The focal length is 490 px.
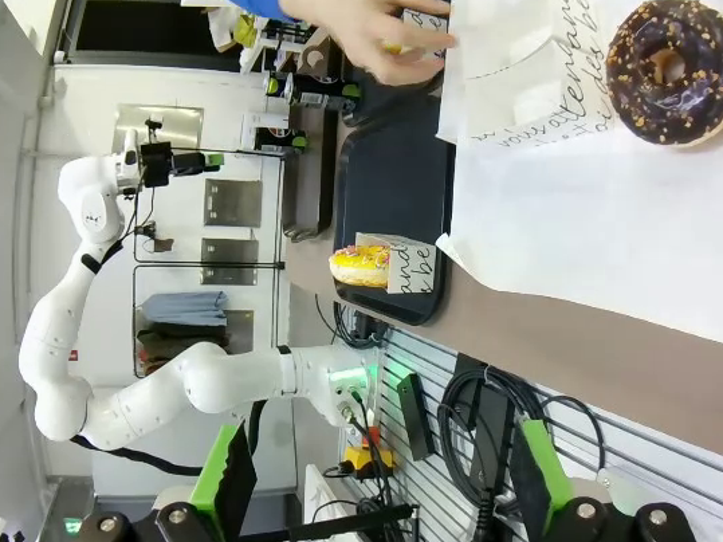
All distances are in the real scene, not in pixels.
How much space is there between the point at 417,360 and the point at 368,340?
0.622 ft

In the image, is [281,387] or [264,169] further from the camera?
[264,169]

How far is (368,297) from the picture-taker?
2.286 ft

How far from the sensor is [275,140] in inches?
38.90

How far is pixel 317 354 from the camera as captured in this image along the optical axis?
1095 mm

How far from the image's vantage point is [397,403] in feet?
3.048

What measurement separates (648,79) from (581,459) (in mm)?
433

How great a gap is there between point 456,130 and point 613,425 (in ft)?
1.127

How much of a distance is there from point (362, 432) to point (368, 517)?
1.038 ft

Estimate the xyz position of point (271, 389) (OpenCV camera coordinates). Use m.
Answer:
(-0.195, 0.255, 1.016)

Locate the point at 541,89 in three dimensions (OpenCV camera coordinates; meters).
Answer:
(0.126, -0.130, 0.313)

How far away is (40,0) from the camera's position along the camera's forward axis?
2.750m

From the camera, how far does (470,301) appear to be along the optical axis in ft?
1.545

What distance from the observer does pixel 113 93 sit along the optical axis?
336.3 cm

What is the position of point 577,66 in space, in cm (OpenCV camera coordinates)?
(13.8, -13.3, 27.3)

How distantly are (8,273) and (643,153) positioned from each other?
3.702 m

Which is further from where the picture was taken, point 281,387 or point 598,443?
point 281,387

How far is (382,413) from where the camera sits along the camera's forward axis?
993mm

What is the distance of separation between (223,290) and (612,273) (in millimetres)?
4222

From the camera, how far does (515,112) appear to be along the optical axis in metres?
0.347

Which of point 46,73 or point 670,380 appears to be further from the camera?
point 46,73

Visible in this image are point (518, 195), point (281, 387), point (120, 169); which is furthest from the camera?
point (281, 387)

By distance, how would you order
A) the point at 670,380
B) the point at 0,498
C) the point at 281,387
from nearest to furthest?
1. the point at 670,380
2. the point at 281,387
3. the point at 0,498
